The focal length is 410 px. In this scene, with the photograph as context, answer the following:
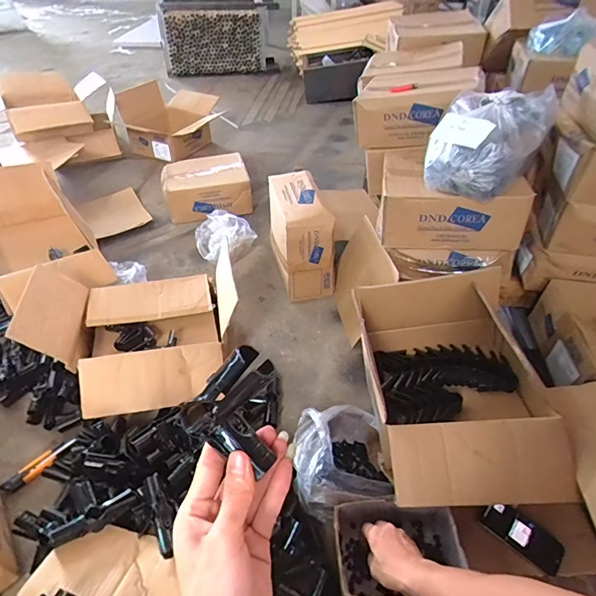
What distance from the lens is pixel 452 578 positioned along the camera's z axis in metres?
0.527

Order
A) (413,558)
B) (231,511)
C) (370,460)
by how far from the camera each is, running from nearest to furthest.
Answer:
(231,511) < (413,558) < (370,460)

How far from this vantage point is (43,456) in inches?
34.52

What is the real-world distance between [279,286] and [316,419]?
0.580 meters

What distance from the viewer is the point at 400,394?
878mm

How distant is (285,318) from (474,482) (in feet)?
2.212

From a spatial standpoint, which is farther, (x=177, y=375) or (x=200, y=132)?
(x=200, y=132)

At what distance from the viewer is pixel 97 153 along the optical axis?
2.093m

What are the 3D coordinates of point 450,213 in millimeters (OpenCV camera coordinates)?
(340, -189, 905)

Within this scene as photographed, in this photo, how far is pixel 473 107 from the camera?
3.123 ft

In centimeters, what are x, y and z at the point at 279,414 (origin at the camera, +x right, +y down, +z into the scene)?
(-4.3, 27.2, 95.1)

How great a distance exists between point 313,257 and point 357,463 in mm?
553

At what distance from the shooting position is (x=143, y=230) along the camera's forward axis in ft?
5.249

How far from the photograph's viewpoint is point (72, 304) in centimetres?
100.4

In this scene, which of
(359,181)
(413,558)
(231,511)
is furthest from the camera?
(359,181)

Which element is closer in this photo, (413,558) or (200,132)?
(413,558)

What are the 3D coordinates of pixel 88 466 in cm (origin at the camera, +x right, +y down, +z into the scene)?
(-38.8, 31.3, 75.2)

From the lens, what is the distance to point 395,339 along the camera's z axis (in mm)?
981

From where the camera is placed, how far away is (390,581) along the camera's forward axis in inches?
23.81

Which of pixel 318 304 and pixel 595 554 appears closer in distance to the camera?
pixel 595 554

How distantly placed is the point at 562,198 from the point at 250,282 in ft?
2.884

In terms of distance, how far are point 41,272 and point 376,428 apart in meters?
0.886

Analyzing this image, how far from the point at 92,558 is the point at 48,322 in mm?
504
